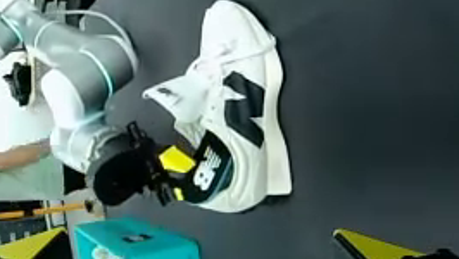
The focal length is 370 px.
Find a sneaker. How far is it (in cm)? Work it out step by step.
Location: (223, 106)
Endpoints: (179, 132), (281, 84)
Size in pixels = √((281 - 179)² + (132 - 84)²) = 113 px
Real size ≈ 14.7 cm
Distance from the camera = focal length · real size / size in pixels = 370 · 14.7 / 113 = 48.1 cm
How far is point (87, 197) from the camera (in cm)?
331.5
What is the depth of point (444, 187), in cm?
29.0
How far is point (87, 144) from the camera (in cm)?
59.4
